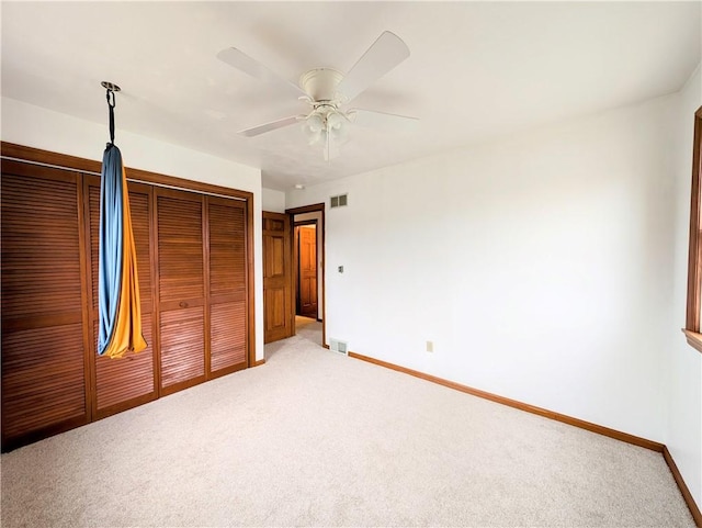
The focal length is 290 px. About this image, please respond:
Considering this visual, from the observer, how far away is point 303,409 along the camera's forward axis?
2.49 meters

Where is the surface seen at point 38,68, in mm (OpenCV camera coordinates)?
(-1737, -1087, 1604)

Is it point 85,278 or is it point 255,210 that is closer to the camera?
point 85,278

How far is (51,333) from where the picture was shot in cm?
209

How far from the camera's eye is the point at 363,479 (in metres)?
1.73

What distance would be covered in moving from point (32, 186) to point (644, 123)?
4250 millimetres

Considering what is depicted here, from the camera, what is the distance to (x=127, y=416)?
2375 mm

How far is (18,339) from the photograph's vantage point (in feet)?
6.43

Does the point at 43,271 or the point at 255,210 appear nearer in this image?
the point at 43,271

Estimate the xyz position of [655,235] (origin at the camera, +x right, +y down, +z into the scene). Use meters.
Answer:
(2.06, -0.19, 1.95)

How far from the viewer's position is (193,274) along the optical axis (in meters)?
2.89

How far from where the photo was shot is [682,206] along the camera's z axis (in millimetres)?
1779

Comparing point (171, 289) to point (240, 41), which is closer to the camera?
point (240, 41)

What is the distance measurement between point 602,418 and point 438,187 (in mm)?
2347

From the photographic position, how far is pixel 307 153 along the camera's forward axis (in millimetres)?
2906

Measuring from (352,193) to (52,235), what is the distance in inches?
113

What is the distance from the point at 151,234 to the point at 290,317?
2.55 meters

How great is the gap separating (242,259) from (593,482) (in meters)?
3.41

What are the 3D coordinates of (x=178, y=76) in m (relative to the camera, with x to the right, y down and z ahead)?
(-0.99, -1.08, 1.66)

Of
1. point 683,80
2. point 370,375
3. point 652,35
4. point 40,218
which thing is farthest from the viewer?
point 370,375

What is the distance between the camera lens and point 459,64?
5.15 ft

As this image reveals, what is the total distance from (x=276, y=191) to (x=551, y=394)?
13.8ft

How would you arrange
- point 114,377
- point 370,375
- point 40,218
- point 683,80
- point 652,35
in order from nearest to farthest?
point 652,35 → point 683,80 → point 40,218 → point 114,377 → point 370,375
